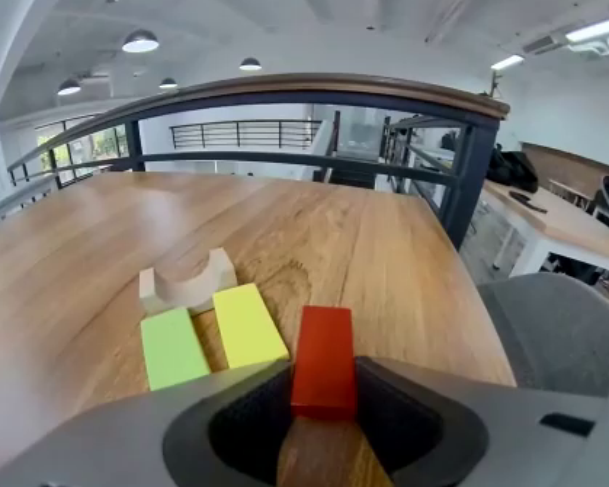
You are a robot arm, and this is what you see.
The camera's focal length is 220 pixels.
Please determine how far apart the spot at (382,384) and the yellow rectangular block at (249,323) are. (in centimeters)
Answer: 7.6 cm
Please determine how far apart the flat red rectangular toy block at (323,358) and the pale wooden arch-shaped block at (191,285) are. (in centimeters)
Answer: 10.3 cm
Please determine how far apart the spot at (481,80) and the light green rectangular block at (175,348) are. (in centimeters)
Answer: 661.6 cm
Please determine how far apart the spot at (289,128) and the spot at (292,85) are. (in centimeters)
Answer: 537.6 cm
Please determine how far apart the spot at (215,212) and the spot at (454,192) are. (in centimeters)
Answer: 61.6 cm
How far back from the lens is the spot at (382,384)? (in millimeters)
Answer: 71 mm
